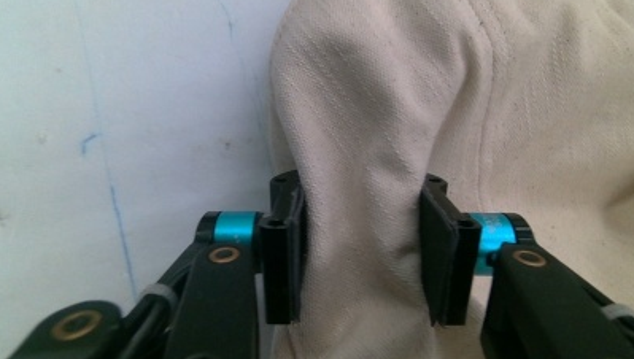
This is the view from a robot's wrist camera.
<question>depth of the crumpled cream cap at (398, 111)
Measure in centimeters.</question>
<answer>I'd estimate 8.7 cm.</answer>
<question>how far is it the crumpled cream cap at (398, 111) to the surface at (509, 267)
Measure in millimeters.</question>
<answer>It's about 44 mm.</answer>
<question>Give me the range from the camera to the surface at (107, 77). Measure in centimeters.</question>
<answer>Close to 12.5 cm.</answer>
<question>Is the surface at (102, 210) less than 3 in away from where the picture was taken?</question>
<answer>nope</answer>
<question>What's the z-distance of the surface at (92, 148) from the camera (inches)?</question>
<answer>Around 4.6 in.</answer>
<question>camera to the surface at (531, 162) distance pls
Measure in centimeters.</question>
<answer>It's 12.4 cm away.</answer>
